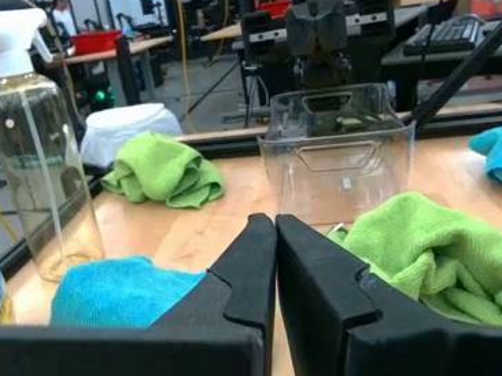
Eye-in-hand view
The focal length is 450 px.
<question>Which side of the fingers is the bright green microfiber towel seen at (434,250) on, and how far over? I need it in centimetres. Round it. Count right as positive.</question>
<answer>+12</answer>
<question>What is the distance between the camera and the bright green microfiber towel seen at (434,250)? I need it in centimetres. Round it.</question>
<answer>29</answer>
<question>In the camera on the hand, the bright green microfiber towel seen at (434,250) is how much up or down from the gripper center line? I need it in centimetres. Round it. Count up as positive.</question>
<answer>-10</answer>
